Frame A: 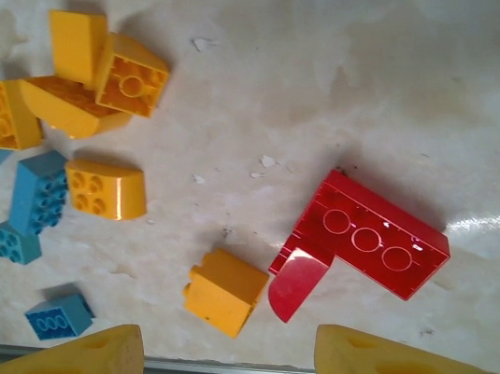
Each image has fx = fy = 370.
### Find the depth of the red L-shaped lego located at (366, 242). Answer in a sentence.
The red L-shaped lego located at (366, 242) sits 0.173 metres from the camera.

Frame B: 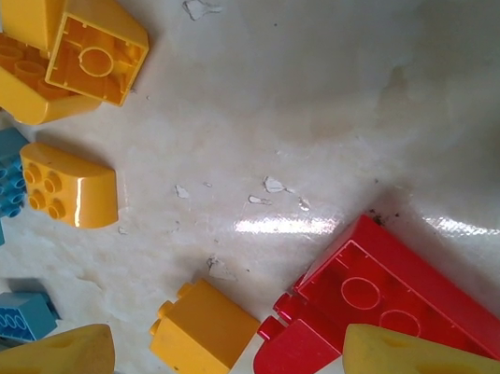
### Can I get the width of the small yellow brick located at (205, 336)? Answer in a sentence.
The real width of the small yellow brick located at (205, 336) is roughly 0.042 metres.

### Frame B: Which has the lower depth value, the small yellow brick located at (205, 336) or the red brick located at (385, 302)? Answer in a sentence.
In the comparison between the small yellow brick located at (205, 336) and the red brick located at (385, 302), the closer to the camera is the red brick.

